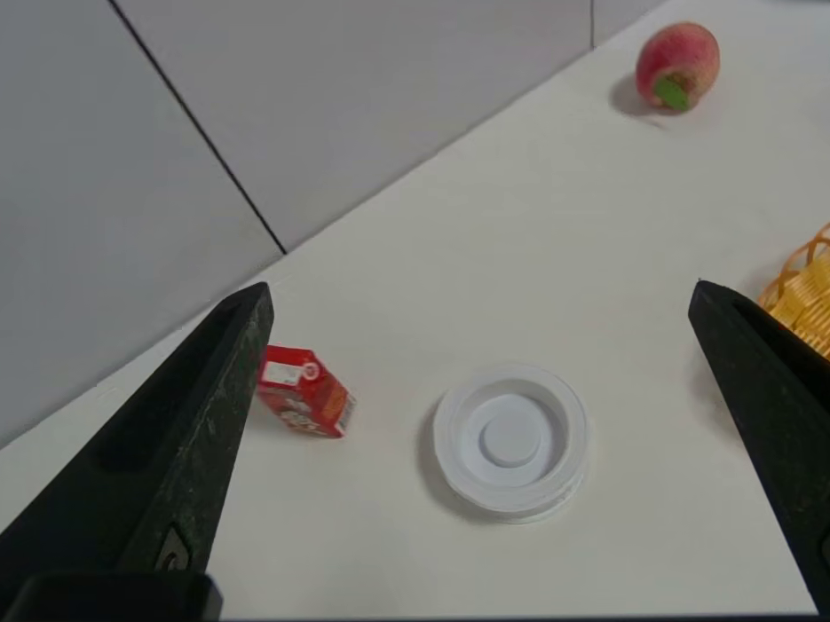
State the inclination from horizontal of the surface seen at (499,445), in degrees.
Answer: 10
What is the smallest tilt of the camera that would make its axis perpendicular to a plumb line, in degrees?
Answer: 53
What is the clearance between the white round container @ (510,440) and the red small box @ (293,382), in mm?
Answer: 68
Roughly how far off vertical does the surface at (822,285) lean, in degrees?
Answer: 51
